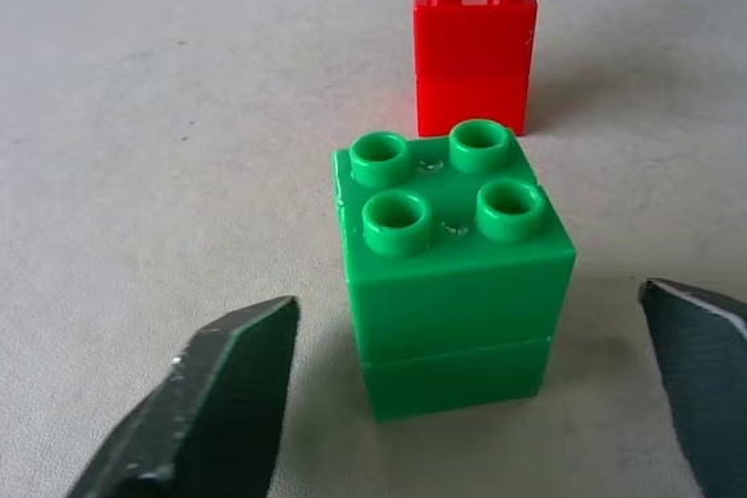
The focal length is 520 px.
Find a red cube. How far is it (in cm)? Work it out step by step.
Position in the image: (473, 52)
Endpoints: (415, 49), (531, 49)
Apparent span = 531 - 415 = 116 px
Real span ≈ 3.0 cm
Depth = focal length · real span / apparent span = 520 · 3.0 / 116 = 13.4 cm
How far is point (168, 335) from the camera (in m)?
0.110
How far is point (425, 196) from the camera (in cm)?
8.5
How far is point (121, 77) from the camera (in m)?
0.186
